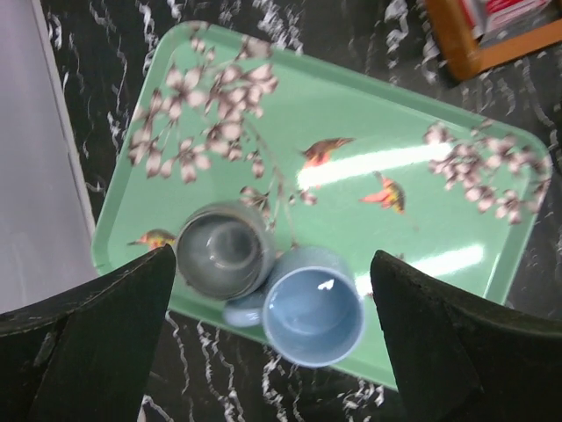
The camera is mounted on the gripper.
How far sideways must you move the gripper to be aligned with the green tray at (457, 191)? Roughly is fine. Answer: right: 20 centimetres
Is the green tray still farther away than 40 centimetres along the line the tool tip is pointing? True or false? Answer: false
